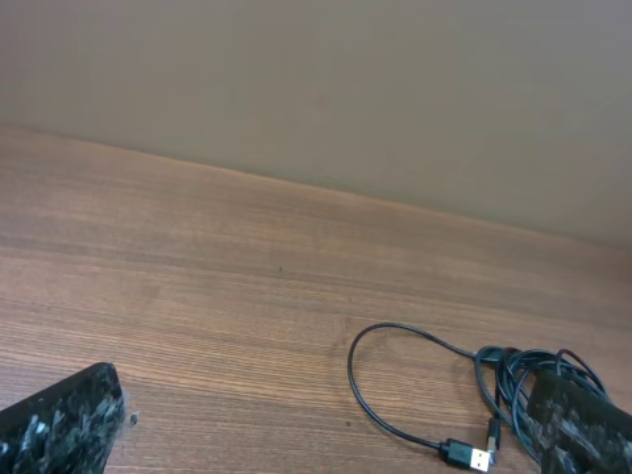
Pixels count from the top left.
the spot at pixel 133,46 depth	54.3 centimeters
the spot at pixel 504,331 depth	42.0 centimeters
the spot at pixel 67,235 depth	40.5 centimeters
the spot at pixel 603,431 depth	6.9 centimeters
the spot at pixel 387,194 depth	65.2 centimeters
